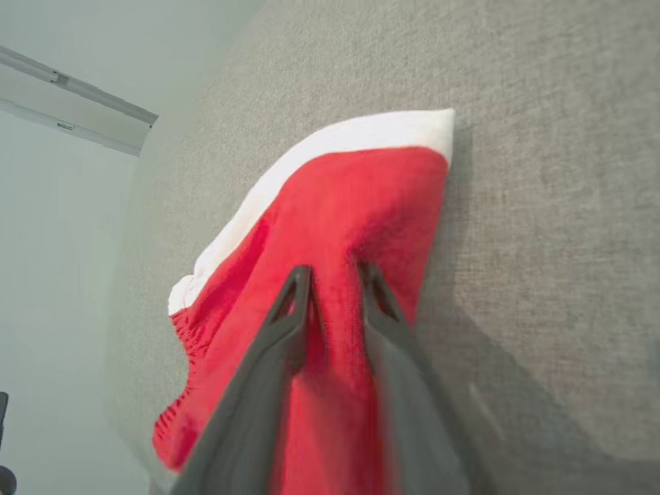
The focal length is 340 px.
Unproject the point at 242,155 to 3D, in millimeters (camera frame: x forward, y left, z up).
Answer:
(233, 60, 64)

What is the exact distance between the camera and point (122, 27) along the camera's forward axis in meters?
0.63

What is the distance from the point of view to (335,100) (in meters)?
0.17

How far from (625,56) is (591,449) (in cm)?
9.9

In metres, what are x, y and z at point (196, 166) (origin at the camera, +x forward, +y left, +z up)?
(0.304, 0.121, 0.073)

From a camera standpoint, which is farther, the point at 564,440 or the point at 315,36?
the point at 315,36

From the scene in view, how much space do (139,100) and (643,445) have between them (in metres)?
1.01

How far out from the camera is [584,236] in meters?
0.09

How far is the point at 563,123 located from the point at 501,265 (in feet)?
0.14

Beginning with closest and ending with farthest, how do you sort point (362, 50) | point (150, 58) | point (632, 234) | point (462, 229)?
point (632, 234) → point (462, 229) → point (362, 50) → point (150, 58)

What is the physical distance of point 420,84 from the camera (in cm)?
13.0

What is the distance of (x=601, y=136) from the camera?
0.09 meters

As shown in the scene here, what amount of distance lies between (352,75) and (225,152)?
13.4 centimetres

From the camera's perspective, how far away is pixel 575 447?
0.08 metres

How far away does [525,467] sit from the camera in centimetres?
8.9

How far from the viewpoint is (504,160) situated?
0.341 ft

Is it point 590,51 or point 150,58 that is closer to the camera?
point 590,51

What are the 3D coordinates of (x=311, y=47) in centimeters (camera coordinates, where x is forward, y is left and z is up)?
(18.9, 1.0, 11.2)

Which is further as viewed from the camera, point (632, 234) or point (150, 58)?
point (150, 58)

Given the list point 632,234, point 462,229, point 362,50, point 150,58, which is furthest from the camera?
point 150,58

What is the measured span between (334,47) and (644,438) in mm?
189

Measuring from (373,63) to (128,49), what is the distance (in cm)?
76.4

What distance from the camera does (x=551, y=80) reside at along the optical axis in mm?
98
